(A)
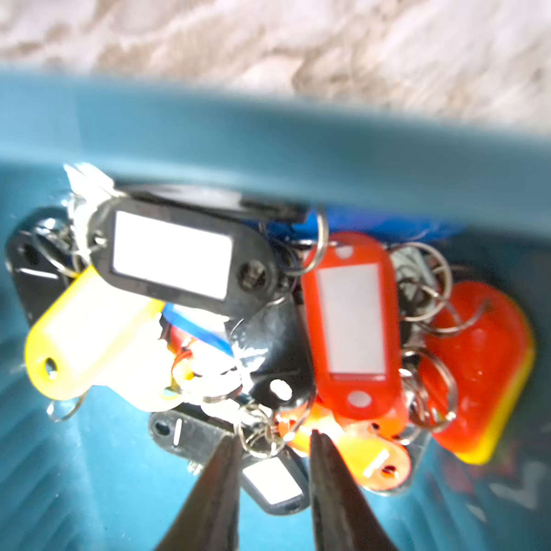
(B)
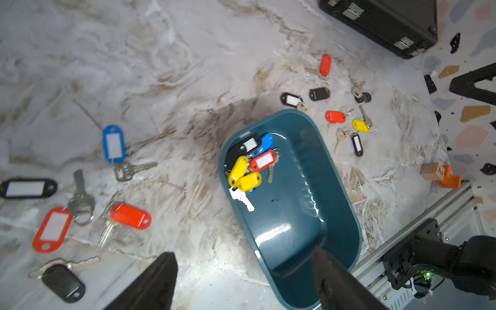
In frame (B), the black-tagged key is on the left.
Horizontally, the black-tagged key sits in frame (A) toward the left.
